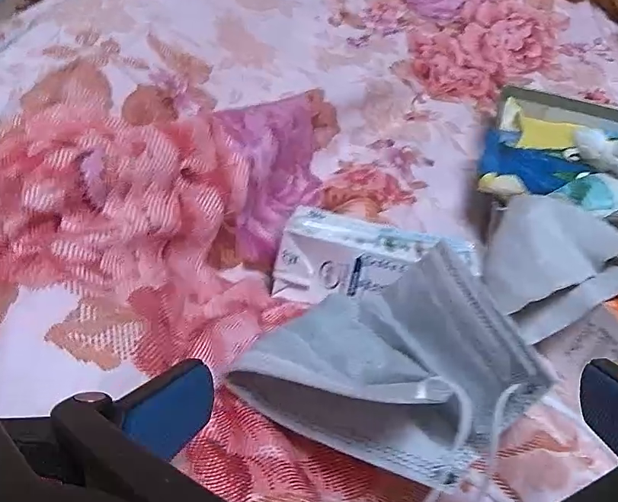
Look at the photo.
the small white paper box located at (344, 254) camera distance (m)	0.270
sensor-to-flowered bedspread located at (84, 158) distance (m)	0.214
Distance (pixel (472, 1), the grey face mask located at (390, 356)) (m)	0.635
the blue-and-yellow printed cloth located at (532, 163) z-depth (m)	0.467
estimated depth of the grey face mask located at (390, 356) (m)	0.197
